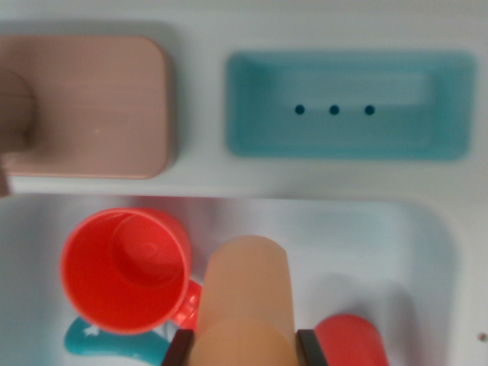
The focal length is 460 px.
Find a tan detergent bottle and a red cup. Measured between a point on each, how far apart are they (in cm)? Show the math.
Tan detergent bottle: pixel (248, 293), depth: about 13.7 cm
Red cup: pixel (126, 271), depth: about 24.7 cm
Gap across the image: about 6.5 cm
Depth gap = 24.7 - 13.7 = 11.0 cm
Total distance = sqrt(gap across the image^2 + depth gap^2) = sqrt(6.5^2 + 11.0^2) = 12.8 cm
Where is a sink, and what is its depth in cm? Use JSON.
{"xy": [427, 252], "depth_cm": 21.5}
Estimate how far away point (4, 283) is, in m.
0.219
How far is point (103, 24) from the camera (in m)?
0.173
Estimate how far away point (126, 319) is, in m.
0.218
